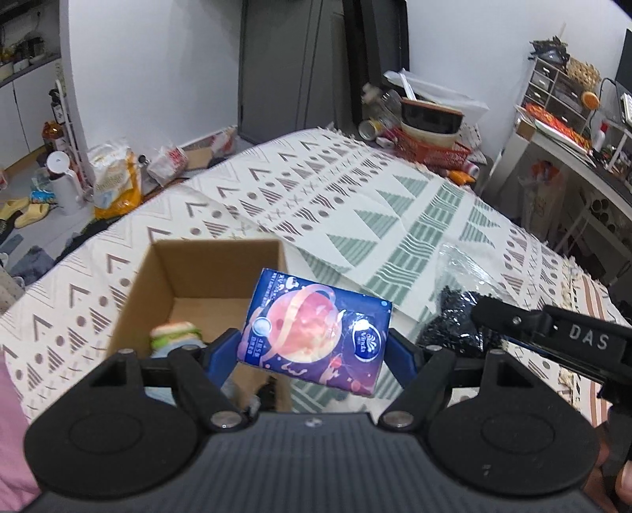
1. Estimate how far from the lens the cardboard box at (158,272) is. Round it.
About 12in
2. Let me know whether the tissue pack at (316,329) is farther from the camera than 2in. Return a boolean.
True
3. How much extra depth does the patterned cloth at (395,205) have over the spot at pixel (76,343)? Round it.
About 10in
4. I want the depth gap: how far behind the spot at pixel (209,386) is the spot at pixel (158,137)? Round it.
About 46in
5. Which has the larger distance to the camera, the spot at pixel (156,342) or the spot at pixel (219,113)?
The spot at pixel (219,113)
